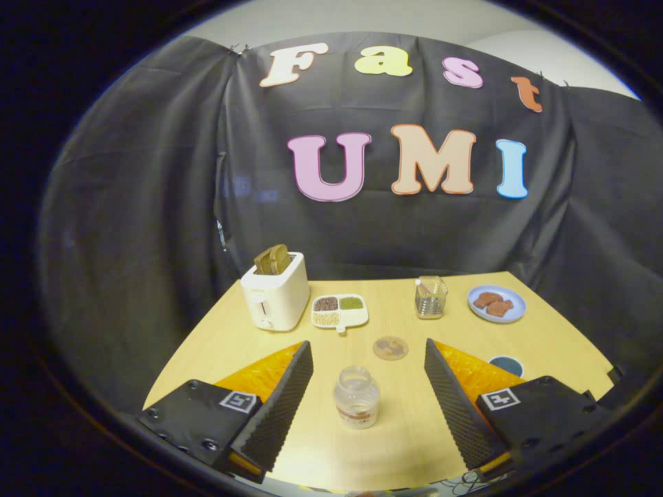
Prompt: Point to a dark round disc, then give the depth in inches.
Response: (507,364), 10.3 inches

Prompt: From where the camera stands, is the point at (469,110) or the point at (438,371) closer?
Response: the point at (438,371)

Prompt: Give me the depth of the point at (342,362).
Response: 17.1 inches

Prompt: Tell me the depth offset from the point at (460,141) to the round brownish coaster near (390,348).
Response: -9.4 inches

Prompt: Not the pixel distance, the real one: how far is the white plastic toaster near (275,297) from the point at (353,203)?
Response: 20.3 inches

